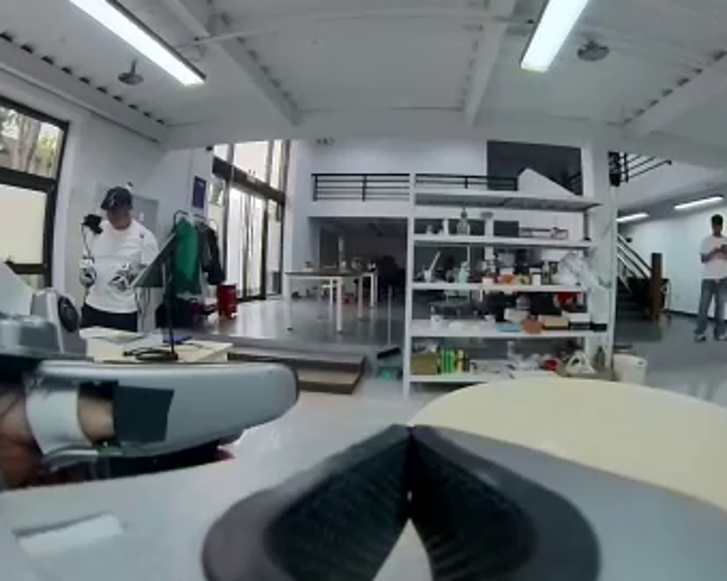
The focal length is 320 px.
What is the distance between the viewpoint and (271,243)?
5.992 metres

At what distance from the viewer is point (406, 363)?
282.3cm

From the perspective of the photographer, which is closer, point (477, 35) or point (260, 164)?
point (477, 35)

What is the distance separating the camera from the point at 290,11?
178.0 cm

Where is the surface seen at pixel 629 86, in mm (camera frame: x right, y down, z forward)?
(2378, -1866, 1997)

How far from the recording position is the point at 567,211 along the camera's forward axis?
2991 millimetres

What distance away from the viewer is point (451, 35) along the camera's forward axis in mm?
1901

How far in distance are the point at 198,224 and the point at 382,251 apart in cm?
319.5

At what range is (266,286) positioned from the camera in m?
6.147

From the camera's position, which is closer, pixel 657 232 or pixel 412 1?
pixel 412 1

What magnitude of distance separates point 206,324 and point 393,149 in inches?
165.90

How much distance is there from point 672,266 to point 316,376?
6.251 m

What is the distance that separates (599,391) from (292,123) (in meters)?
3.612

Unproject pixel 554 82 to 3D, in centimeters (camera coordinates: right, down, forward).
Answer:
(168.2, -189.3, 225.0)

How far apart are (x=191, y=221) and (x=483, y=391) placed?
4.384 meters

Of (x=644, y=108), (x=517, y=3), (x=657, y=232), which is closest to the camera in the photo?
(x=517, y=3)

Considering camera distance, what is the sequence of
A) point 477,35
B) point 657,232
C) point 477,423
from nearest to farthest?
point 477,423 → point 477,35 → point 657,232

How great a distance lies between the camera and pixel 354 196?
5.667 meters

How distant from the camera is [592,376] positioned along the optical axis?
2233 mm

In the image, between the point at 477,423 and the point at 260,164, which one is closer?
the point at 477,423

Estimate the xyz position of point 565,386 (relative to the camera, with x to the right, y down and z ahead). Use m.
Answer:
(0.710, 0.361, 0.998)

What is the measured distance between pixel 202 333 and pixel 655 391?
428.1 cm

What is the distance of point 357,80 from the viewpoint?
8.767 ft
